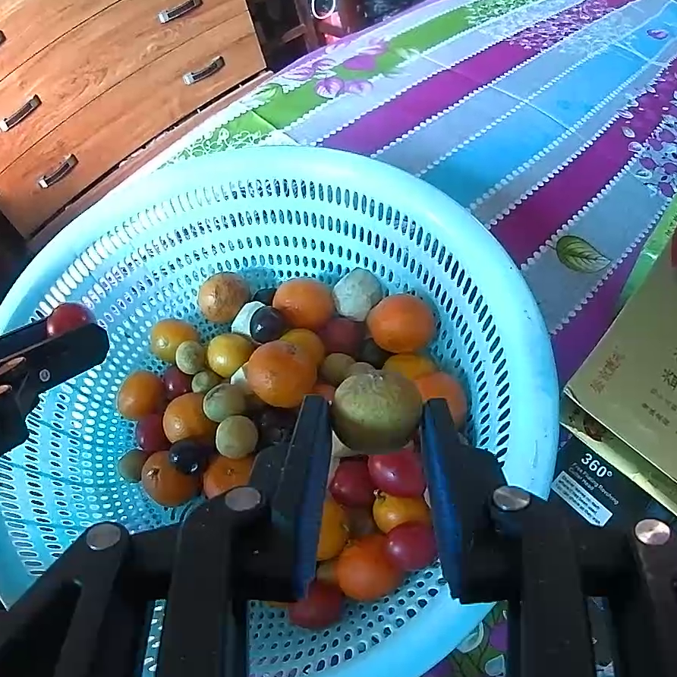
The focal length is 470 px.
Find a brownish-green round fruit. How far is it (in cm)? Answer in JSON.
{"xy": [377, 408], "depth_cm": 11.0}
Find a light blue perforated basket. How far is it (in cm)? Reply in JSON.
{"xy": [194, 214], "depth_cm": 32.4}
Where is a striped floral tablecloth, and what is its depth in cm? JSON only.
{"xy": [566, 91], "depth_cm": 48.5}
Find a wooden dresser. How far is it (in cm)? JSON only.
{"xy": [88, 39], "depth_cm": 75.4}
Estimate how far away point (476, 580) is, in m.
0.063
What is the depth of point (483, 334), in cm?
25.1
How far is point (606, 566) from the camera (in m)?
0.061
